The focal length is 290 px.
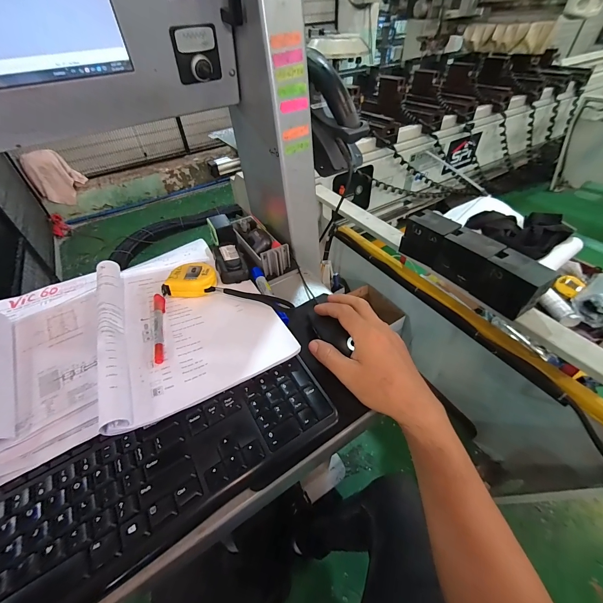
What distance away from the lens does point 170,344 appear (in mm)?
370

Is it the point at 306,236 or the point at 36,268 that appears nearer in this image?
the point at 306,236

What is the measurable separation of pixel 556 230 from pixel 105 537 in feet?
4.264

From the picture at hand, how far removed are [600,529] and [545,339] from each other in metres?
0.870

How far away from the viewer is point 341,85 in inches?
18.20

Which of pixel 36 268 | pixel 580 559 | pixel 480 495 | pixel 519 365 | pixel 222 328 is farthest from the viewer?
pixel 36 268

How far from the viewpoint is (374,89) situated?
2.281m

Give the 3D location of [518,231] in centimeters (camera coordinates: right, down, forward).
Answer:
(76.3, -24.4, 102.1)

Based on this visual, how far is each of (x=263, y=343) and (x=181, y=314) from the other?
0.145 metres

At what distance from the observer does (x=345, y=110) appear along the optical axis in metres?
0.444

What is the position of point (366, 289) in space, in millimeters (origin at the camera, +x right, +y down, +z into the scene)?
(343, -63, 1527)

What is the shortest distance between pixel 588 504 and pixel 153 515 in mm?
1555

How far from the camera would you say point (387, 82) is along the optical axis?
7.178 ft

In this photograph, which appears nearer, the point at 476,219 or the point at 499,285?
the point at 499,285

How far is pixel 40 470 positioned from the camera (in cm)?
28.3

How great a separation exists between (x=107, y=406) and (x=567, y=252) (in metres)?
1.282

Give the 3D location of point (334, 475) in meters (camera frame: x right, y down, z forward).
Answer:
(0.129, 0.676, 1.125)

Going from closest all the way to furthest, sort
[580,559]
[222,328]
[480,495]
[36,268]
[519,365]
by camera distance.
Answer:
[480,495], [222,328], [519,365], [580,559], [36,268]

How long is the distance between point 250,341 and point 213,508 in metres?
0.174

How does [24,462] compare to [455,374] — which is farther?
[455,374]

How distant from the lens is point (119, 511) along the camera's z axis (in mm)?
259

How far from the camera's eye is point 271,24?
13.53 inches

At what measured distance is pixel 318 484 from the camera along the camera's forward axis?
3.546 ft
